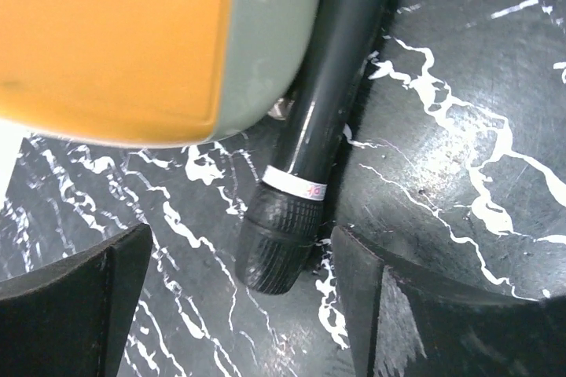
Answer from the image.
Prompt: How far in front of the tool tip does the black microphone near (x=292, y=204) sit along the tool axis, ignoring sideways offset? Tell me briefly.
Response: 29 millimetres ahead.

Prompt: My fingers vs the black microphone near (x=292, y=204): how far apart, left to right? Tell me briefly.
Response: Approximately 27 millimetres right.

